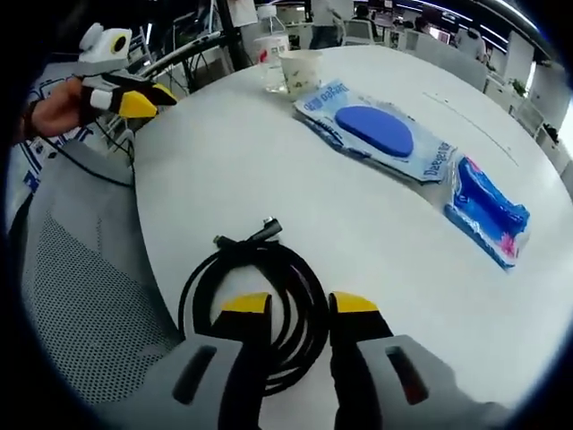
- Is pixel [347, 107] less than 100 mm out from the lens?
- no
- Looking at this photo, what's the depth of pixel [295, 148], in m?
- Measured from the camera, pixel [295, 148] is 0.210 m away.
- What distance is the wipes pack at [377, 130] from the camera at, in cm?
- Looking through the camera, the wipes pack at [377, 130] is about 20.1 cm away.
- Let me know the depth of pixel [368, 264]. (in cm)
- Measured from the camera, pixel [368, 264] is 13.4 cm away.
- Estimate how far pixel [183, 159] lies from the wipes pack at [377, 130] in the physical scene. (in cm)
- The distance separating the wipes pack at [377, 130] and pixel [183, 159] is roughly 25.8 cm.
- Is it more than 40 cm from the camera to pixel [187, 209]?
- no
